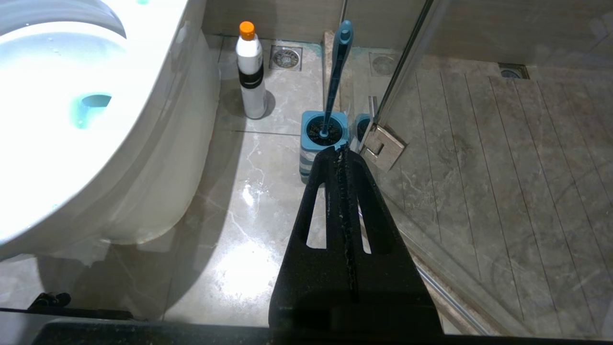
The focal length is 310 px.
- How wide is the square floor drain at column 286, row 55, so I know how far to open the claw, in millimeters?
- I'd estimate 95 millimeters.
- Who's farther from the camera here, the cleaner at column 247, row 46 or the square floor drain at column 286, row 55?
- My answer is the square floor drain.
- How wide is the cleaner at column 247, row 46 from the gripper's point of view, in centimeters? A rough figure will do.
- The cleaner at column 247, row 46: about 6 centimeters.
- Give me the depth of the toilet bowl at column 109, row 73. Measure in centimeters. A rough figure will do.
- Maybe 54 centimeters.
